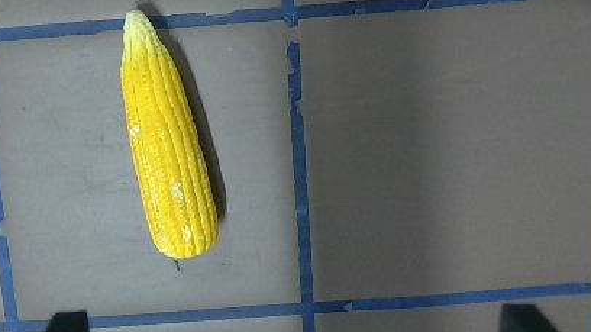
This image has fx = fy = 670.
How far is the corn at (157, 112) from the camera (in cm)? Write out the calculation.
Real span ≈ 19.1 cm
Edges: (134, 10), (190, 256)
Span in the image = √((190 - 134)² + (256 - 10)²) = 252 px
Depth = focal length · real span / span in the image = 670 · 19.1 / 252 = 50.8 cm
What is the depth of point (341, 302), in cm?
54.2
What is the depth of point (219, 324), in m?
0.547
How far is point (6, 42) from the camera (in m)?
0.507
